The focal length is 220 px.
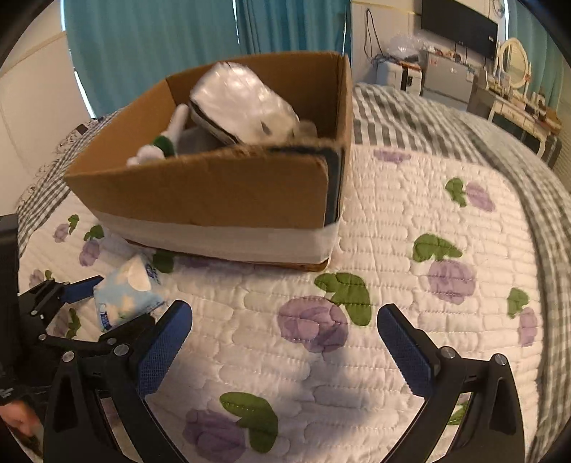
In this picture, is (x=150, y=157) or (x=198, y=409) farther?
(x=150, y=157)

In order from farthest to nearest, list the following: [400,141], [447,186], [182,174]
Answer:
[400,141] > [447,186] > [182,174]

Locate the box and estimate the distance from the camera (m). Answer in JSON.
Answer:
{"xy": [213, 191], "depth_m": 0.095}

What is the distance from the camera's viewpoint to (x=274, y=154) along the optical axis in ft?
0.25

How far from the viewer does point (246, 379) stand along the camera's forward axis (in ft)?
0.39

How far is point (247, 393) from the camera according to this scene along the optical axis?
111 mm

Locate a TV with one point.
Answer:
(458, 25)

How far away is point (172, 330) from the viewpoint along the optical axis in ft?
0.27

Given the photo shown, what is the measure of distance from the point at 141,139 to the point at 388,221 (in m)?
0.27

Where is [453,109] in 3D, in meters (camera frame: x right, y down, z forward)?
(0.391, -0.291, 0.350)

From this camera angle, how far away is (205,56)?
1.06 meters

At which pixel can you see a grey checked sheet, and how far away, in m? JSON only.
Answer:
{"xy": [430, 116], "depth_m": 0.284}

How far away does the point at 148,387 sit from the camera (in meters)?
0.06

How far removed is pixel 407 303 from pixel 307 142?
128mm

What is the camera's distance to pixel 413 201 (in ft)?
0.61

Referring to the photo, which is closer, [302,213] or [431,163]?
[302,213]

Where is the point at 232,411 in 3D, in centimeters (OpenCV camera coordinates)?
(-3.4, 11.3, 10.3)

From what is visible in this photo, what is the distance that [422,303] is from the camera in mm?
132

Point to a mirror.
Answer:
[513, 65]

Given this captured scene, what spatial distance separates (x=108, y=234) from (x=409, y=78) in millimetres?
1690

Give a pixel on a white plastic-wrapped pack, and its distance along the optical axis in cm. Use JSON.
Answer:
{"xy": [242, 101], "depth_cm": 13.6}

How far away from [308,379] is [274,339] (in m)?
0.04
